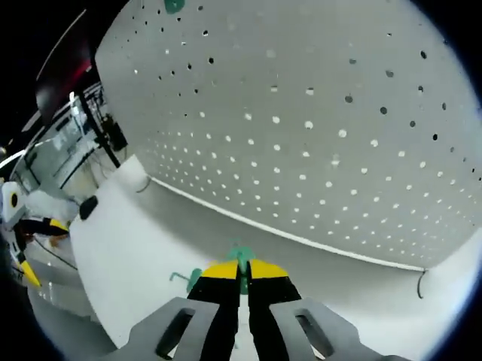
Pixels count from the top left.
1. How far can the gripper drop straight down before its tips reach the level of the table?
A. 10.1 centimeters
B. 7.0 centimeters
A.
